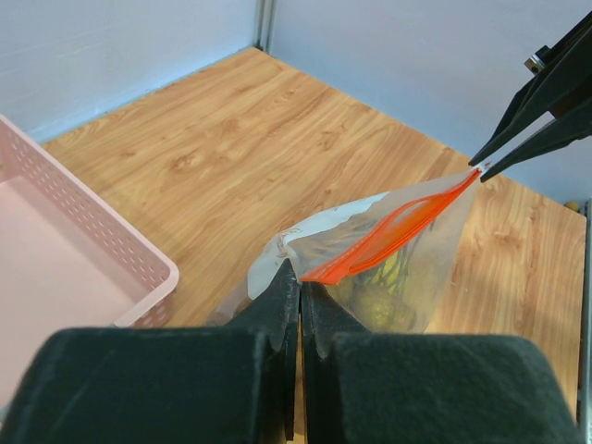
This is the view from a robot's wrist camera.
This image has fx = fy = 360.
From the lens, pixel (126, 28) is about 51.4 cm away.
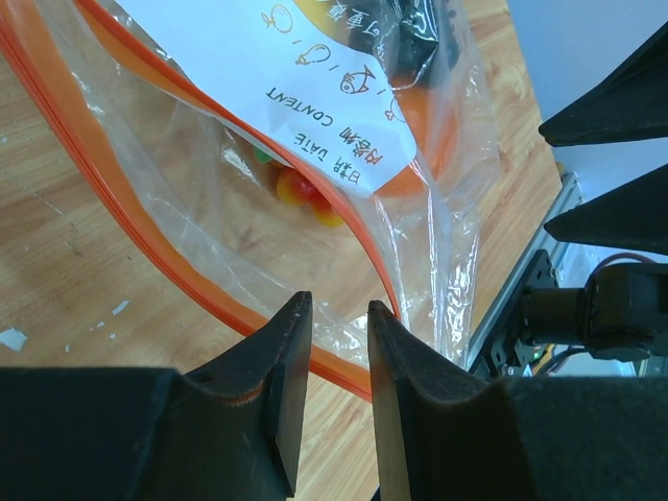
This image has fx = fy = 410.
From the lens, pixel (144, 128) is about 20.2 cm away.
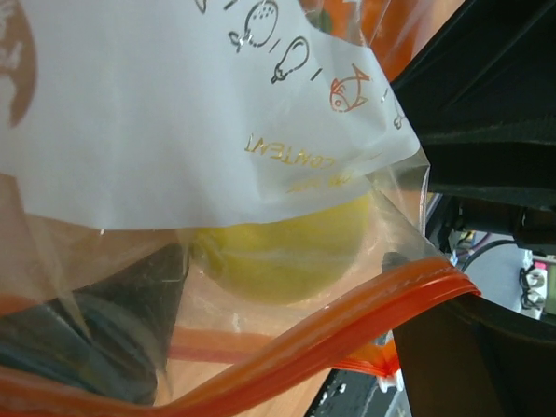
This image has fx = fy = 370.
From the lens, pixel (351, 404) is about 32.3 cm away.
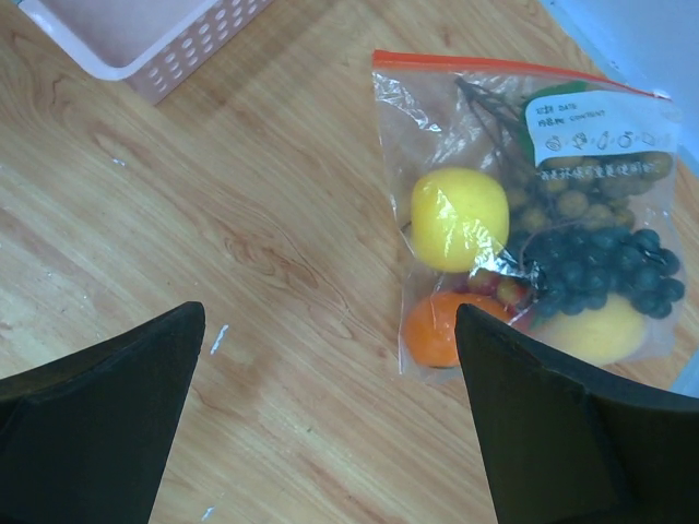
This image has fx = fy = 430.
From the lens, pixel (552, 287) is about 29.7 cm away.
